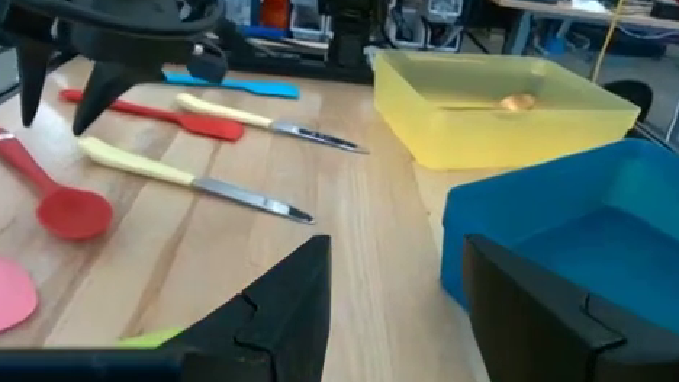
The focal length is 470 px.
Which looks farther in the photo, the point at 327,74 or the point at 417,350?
the point at 327,74

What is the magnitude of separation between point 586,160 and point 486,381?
0.714 ft

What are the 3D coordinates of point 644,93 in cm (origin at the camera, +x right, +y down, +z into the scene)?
(44.3, -14.1, 66.3)

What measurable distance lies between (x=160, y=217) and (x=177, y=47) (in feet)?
0.464

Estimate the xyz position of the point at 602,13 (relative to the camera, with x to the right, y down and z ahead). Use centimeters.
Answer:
(115.6, -77.7, 199.7)

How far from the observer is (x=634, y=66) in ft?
10.614

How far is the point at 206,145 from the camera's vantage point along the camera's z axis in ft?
1.490

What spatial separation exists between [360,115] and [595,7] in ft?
6.567

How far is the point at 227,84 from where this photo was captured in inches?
22.76

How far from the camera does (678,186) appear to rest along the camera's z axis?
39.6cm

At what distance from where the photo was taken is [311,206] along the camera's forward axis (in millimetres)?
389

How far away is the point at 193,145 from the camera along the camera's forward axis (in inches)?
17.76

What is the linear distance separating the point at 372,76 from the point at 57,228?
439 mm

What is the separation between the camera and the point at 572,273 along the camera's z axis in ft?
1.151

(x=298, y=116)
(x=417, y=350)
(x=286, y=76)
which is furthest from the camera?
(x=286, y=76)

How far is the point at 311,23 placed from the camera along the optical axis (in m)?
2.101

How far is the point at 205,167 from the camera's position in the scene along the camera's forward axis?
421 millimetres

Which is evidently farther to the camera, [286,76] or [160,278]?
[286,76]

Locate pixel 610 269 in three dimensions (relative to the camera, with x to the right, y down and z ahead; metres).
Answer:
(0.209, 0.060, 0.360)

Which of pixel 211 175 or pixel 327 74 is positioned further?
pixel 327 74

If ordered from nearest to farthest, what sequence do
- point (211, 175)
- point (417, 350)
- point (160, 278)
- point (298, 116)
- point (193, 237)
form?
point (417, 350)
point (160, 278)
point (193, 237)
point (211, 175)
point (298, 116)

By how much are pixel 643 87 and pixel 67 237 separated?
2.402ft

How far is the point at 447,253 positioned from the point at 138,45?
225 millimetres
